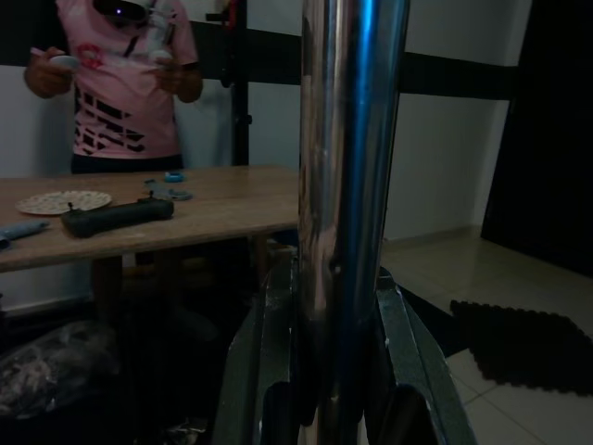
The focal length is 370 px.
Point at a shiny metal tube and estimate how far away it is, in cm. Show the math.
Position in the image: (332, 282)
Edges: (299, 220), (383, 223)
Span in the image = √((383 − 299)² + (223 − 220)²) = 84 px
True span ≈ 1.6 cm
Depth = focal length × true span / span in the image = 370 × 1.6 / 84 = 7.0 cm
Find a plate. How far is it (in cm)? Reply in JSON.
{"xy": [46, 204], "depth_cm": 72.9}
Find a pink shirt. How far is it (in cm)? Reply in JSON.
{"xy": [124, 115], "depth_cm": 100.0}
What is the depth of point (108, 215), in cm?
62.7
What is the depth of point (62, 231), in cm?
61.8
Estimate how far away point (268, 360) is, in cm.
6.6
